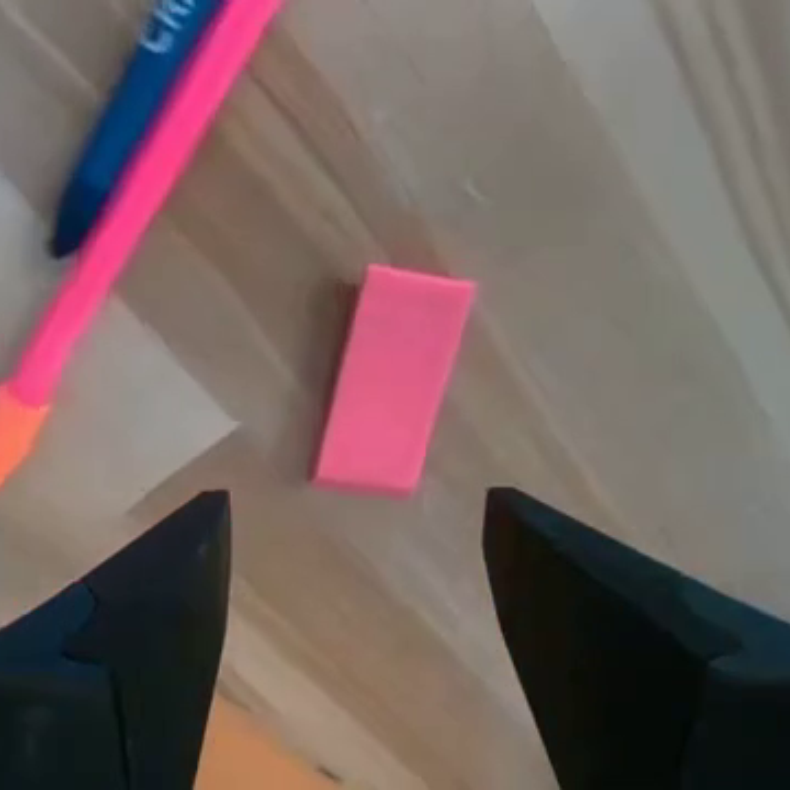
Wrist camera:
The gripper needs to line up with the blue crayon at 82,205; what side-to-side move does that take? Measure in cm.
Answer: left 5 centimeters
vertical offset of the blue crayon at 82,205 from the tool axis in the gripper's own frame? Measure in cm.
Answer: up 4 centimeters
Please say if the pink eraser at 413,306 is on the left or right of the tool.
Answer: right
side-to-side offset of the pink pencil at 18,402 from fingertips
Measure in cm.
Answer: left 6 centimeters
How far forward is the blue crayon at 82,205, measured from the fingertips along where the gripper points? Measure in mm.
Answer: approximately 32 millimeters
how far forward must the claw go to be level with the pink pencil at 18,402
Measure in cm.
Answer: approximately 3 centimeters
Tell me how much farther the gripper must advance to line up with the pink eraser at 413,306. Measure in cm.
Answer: approximately 4 centimeters
